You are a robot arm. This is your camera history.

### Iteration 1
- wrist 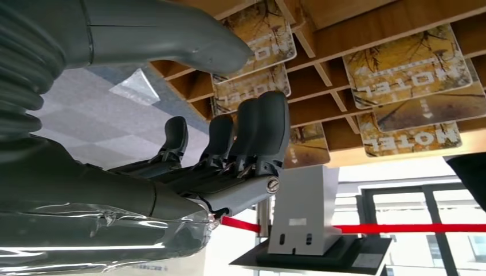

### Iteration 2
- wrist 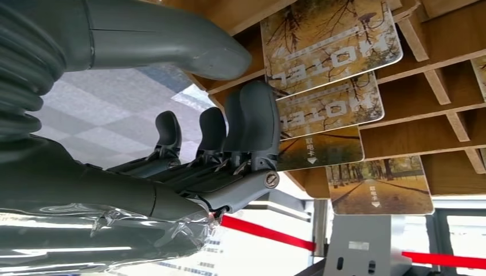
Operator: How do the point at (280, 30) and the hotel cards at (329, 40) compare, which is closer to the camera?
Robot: the hotel cards at (329, 40)
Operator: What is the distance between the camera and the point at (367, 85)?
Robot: 137mm
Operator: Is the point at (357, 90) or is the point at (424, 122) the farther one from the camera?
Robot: the point at (424, 122)
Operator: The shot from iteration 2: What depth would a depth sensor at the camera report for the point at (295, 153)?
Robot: 178mm
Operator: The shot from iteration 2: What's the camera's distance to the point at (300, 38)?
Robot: 141mm
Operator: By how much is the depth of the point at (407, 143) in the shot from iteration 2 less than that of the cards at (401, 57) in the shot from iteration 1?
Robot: 25mm
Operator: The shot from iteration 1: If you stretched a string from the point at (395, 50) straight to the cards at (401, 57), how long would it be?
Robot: 7mm
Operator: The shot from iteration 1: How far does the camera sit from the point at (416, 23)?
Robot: 170mm
